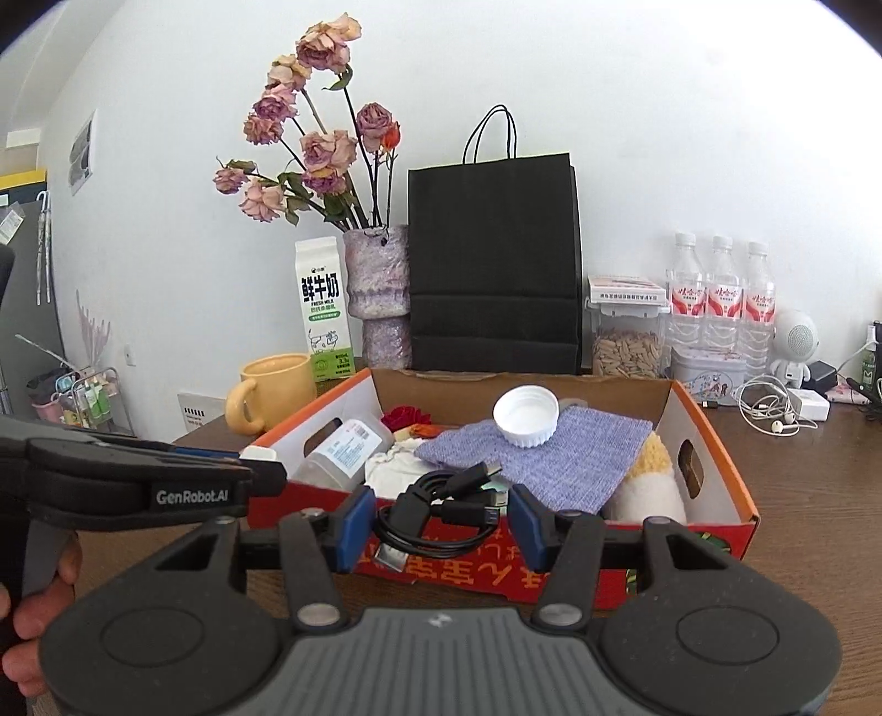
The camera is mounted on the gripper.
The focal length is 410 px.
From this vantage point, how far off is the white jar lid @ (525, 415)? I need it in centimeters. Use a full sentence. From where the picture was taken, the white jar lid @ (525, 415) is about 25.1 cm away.
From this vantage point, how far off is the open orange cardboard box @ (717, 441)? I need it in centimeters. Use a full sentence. From where the picture was taken, the open orange cardboard box @ (717, 441) is about 23.2 cm away.
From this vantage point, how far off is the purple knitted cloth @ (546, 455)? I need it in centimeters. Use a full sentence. From where the picture was taken, the purple knitted cloth @ (546, 455) is about 24.4 cm away.
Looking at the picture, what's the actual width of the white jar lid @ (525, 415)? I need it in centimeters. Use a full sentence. A grasp on the white jar lid @ (525, 415) requires a jaw opening of about 4.2 cm.
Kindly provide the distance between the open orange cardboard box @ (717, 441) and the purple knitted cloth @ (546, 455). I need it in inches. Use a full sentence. As the crow flies, the open orange cardboard box @ (717, 441) to the purple knitted cloth @ (546, 455) is 4.9 in.
